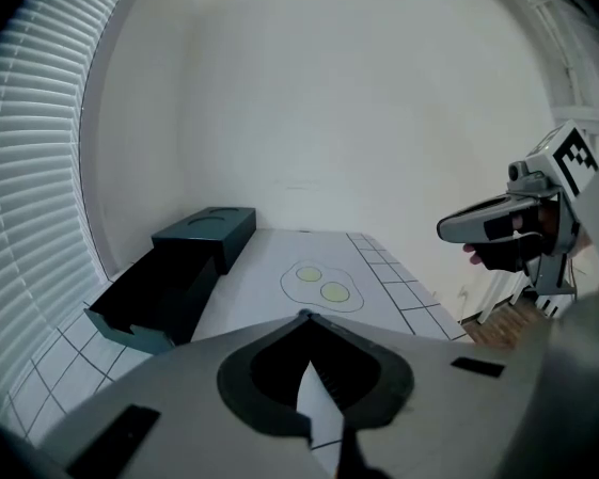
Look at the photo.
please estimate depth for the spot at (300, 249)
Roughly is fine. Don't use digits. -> Thirty-seven centimetres
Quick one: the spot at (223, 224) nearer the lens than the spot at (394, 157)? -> Yes
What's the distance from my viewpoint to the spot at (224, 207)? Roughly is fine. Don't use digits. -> Forty-five centimetres
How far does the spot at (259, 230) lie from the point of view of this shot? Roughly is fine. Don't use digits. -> Forty-seven centimetres
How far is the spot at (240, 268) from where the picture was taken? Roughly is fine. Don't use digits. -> Twenty-nine centimetres
